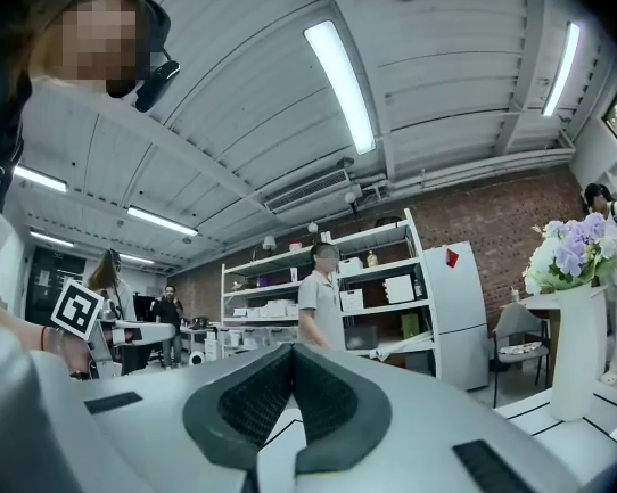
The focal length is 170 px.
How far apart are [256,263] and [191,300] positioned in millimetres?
3342

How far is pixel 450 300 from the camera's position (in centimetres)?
136.7

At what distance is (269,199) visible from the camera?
274.8 centimetres

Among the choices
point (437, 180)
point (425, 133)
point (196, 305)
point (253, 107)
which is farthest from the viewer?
point (196, 305)

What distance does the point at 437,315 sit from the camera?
137.3 cm

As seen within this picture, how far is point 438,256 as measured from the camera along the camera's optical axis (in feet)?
5.019

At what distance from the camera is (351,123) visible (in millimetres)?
1328

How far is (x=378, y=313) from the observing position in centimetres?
211.9

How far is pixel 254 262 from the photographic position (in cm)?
252.2

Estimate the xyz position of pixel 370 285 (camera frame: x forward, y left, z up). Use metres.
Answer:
(2.302, -0.870, -0.528)

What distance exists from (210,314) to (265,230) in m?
2.540

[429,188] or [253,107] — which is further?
[429,188]

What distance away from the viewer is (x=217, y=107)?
4.307ft

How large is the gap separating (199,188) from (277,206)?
1235mm

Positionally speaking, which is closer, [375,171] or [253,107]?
[253,107]

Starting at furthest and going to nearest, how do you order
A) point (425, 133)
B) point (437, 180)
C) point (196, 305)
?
point (196, 305) > point (437, 180) > point (425, 133)

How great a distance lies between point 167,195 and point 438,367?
411.2 centimetres

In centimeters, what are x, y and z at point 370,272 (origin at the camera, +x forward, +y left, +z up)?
(180.2, -67.3, -27.6)

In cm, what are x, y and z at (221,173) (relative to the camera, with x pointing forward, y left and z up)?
(195.9, 109.1, 95.3)

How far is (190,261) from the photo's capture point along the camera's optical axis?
15.524 ft

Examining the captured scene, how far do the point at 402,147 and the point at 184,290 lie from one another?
20.589 feet

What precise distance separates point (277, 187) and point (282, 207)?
0.348 metres

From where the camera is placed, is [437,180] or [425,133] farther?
[437,180]
